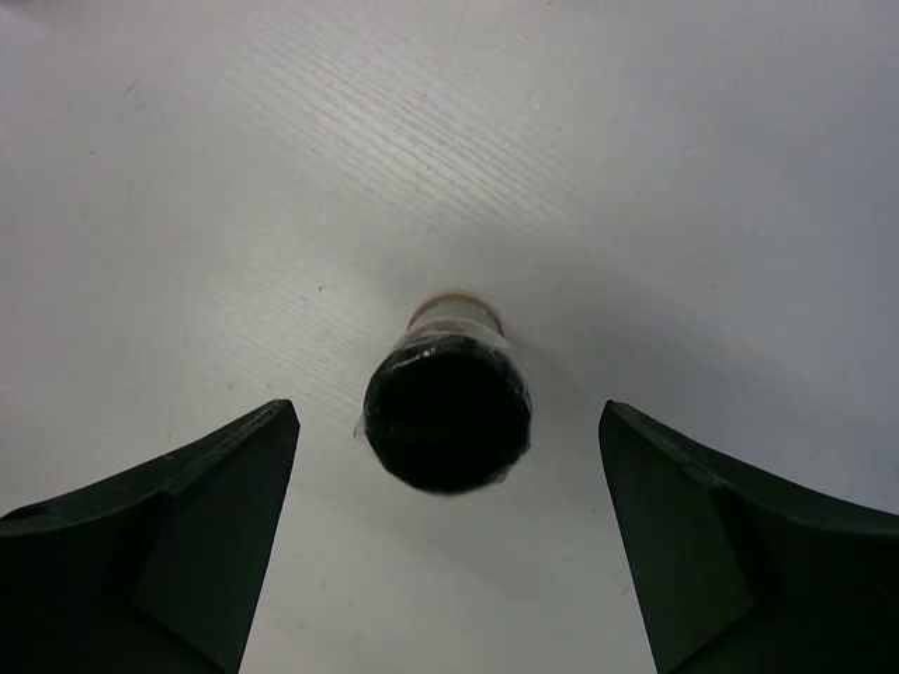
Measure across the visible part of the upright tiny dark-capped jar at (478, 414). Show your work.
True span ≈ 4.0 cm
Endpoints: (388, 355), (529, 448)
Apparent span = √((529 - 388)² + (448 - 355)²) = 169 px
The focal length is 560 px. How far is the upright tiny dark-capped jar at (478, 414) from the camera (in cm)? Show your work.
Distance from the camera = focal length · true span / apparent span = 560 · 4.0 / 169 = 13.3 cm
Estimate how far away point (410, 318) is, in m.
0.232
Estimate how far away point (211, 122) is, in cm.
22.2
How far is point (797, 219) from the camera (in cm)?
21.8
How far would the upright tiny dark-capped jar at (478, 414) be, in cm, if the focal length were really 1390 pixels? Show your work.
Distance from the camera = focal length · true span / apparent span = 1390 · 4.0 / 169 = 32.9 cm
